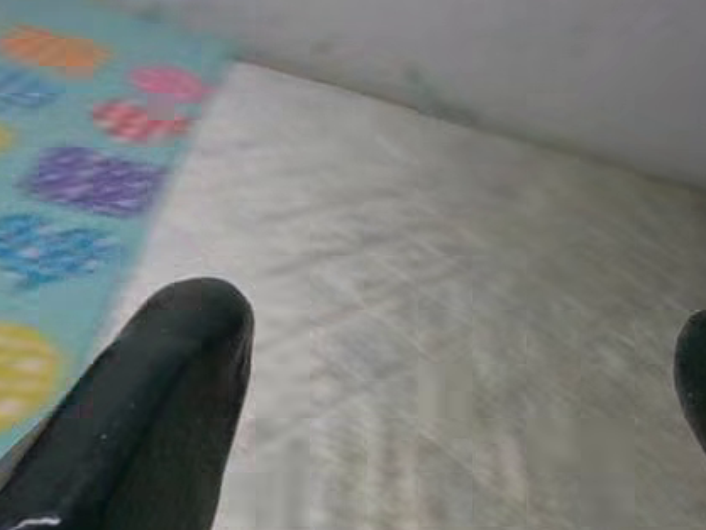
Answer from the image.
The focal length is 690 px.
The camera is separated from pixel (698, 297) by 1049 millimetres.
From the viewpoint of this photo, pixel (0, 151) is 848 millimetres away.
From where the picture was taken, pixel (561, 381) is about 763 millimetres away.
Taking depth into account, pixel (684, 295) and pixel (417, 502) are 682 millimetres apart.
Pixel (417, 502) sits 570 millimetres from the camera.
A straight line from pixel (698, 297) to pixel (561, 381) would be 433 millimetres long.
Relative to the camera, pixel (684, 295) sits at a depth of 1041 millimetres.
